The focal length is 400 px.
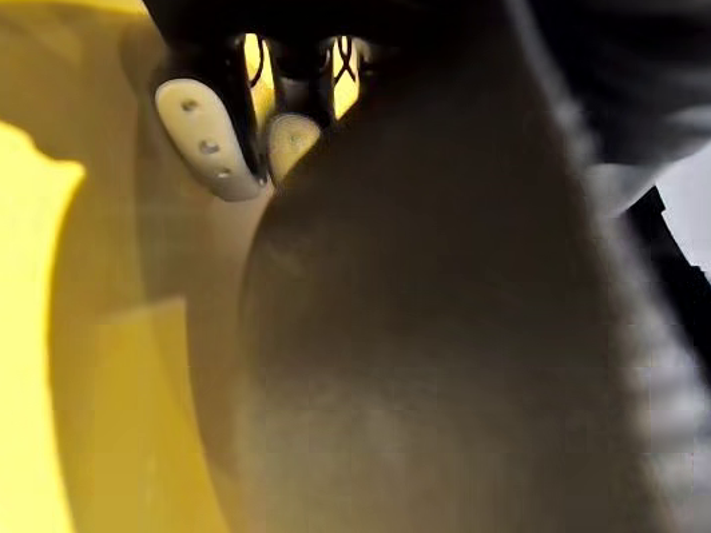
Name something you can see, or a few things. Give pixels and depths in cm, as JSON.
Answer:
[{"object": "dark housing", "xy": [460, 341], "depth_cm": 5.7}]

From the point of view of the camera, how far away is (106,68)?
0.112 meters

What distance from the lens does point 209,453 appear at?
13.2cm

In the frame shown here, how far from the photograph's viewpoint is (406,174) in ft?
0.250

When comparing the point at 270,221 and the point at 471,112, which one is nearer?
the point at 471,112

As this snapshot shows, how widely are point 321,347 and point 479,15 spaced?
7.0 centimetres

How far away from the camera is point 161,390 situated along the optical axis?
0.459 feet

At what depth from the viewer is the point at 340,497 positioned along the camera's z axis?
3.33 inches

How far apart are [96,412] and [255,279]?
0.233ft

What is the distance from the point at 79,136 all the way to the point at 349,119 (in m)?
0.078

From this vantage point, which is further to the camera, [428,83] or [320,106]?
[320,106]

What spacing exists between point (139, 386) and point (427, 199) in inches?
4.83

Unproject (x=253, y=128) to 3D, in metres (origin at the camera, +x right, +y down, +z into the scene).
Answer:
(-0.027, -0.037, 0.107)

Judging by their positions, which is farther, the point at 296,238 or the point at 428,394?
the point at 296,238

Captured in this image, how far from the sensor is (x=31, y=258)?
0.115 meters

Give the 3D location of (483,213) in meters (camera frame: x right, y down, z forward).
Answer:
(0.018, -0.008, 0.058)

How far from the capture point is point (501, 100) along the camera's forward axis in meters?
0.065

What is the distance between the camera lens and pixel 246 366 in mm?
111
